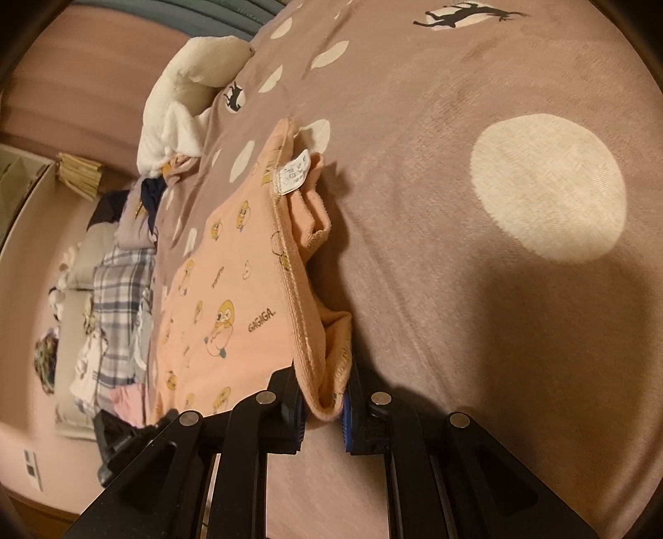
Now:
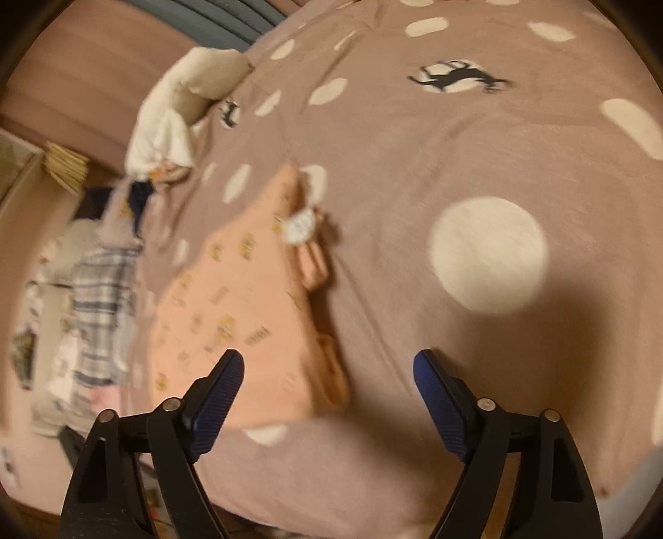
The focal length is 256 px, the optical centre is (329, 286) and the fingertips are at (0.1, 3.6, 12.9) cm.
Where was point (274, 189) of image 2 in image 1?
[269, 145]
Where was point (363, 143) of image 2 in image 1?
[371, 84]
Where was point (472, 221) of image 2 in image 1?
[520, 140]
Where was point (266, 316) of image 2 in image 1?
[263, 290]
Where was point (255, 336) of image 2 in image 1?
[256, 320]
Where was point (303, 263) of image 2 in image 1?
[297, 216]
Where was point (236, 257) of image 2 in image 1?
[233, 231]
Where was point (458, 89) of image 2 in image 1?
[469, 23]
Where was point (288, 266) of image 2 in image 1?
[278, 221]
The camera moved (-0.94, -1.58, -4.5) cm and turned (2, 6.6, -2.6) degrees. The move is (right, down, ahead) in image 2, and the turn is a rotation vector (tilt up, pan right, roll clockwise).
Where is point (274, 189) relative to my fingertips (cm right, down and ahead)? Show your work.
Same point in image 1: (269, 145)
Lens distortion: too large to triangulate
Estimated depth: about 20.9 cm
Right of the camera: about -4.8 cm
Down from the camera: about -8.4 cm
From the fingertips = (right, down, depth) - fingertips = (-4.8, -8.4, 20.9) - (0.1, 3.6, 12.9) = (-4.9, -12.0, 8.0) cm
If I closed now, would that point be between the fingertips? no
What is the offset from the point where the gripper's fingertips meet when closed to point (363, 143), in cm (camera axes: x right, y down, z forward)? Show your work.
Same point in image 1: (371, 84)
Lens distortion: too large to triangulate
Estimated depth: about 19.4 cm
Right of the camera: about 2.9 cm
Down from the camera: about -12.3 cm
From the fingertips = (right, down, depth) - fingertips = (2.9, -12.3, 19.4) - (0.1, 3.6, 12.9) = (2.8, -15.9, 6.5) cm
If I closed now, would that point be between the fingertips? no
